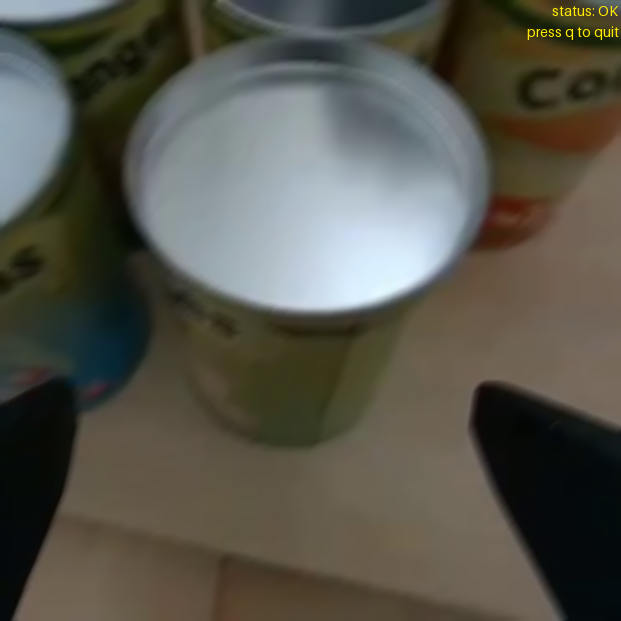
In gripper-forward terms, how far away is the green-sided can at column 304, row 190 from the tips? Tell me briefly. It's 0.010 m.
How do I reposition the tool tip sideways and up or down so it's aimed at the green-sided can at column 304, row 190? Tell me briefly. Move the gripper 0.002 m right and 0.042 m up.
